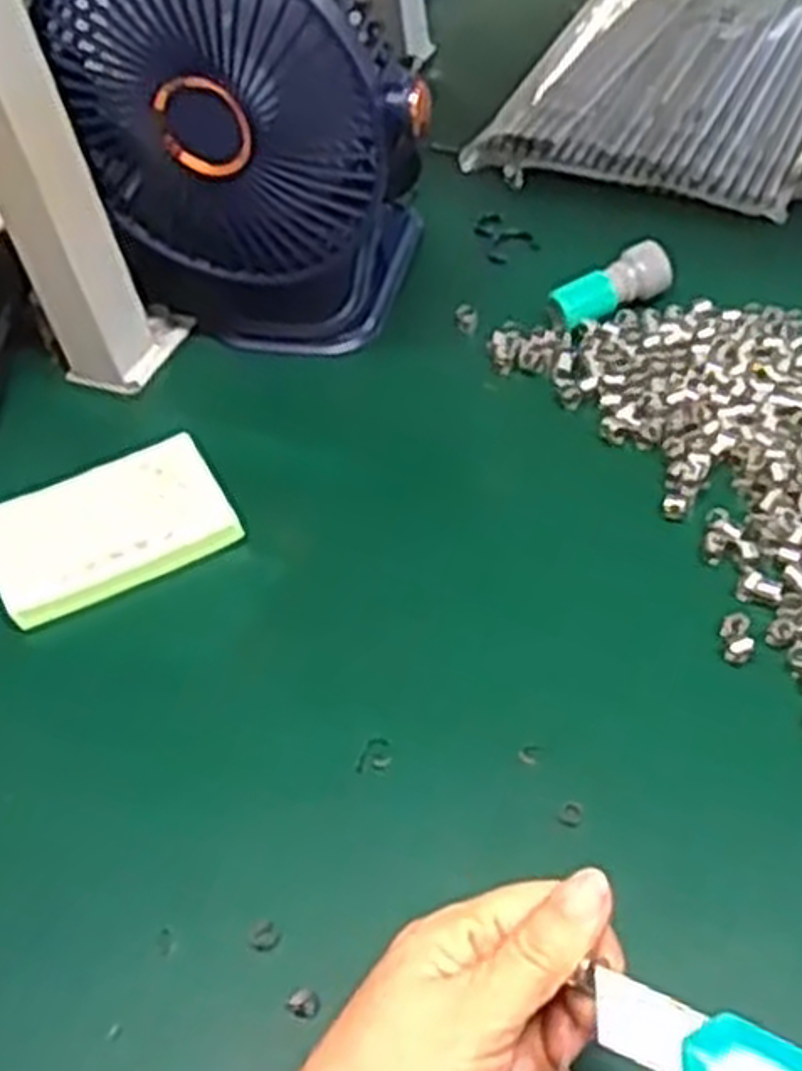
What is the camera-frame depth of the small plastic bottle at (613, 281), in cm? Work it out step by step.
Opposite edges: (559, 317), (669, 258)
Real size across the line of sight ≈ 6.0 cm
Apparent size = sqrt((669 - 559)^2 + (317 - 258)^2) = 125 px
Focal length ≈ 1250 px
Depth = focal length * real size / apparent size = 1250 * 6.0 / 125 = 60.0 cm
